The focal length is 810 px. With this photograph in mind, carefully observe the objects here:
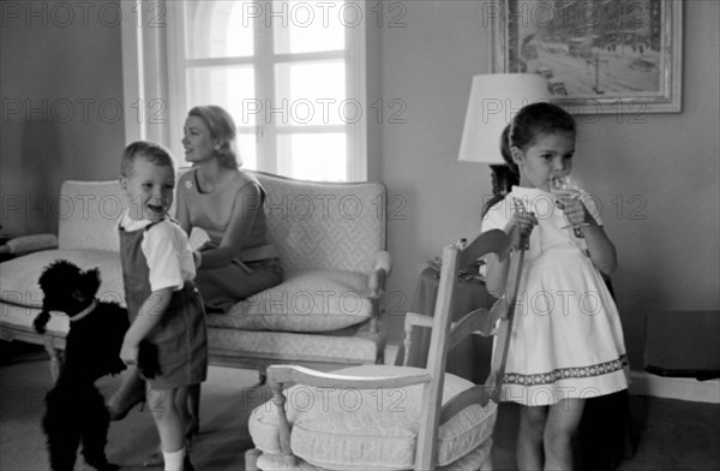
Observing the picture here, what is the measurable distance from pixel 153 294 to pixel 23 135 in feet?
10.4

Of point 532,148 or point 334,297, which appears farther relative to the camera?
point 334,297

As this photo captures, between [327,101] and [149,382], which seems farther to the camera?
[327,101]

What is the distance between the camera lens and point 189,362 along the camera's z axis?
276 cm

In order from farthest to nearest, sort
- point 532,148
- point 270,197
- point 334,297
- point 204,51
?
point 204,51, point 270,197, point 334,297, point 532,148

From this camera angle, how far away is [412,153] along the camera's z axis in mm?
4258

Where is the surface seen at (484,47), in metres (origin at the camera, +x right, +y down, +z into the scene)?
(0.61, -0.93, 4.04)

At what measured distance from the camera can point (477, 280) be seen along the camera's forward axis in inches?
114

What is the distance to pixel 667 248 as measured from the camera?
3867 millimetres

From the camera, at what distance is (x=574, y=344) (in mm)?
2352

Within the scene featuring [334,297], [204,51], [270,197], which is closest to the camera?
[334,297]

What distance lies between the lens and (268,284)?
355cm

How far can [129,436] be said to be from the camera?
3.42 meters

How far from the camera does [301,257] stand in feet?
13.1

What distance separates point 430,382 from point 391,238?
253 cm

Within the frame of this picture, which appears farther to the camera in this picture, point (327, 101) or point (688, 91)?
point (327, 101)

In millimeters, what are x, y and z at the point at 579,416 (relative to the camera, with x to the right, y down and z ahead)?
(649, 535, 2416)

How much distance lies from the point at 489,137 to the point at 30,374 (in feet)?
9.18

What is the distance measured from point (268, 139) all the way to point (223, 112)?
3.37 feet

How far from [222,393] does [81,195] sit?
145cm

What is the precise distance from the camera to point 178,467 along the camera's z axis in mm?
2754

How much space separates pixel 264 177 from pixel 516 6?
1.49 metres

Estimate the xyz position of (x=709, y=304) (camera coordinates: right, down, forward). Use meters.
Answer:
(1.64, 0.32, 3.82)
